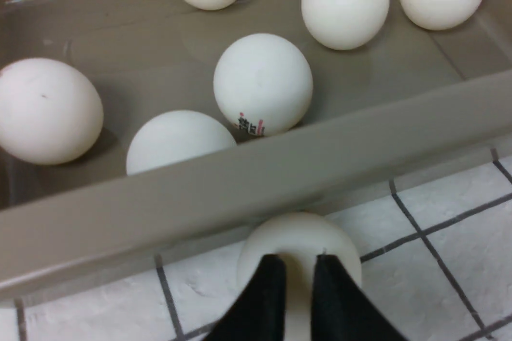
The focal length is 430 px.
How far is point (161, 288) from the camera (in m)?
0.15
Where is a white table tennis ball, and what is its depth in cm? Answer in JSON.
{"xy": [262, 75], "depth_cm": 16.2}
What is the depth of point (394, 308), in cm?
15.4
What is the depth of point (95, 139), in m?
0.17
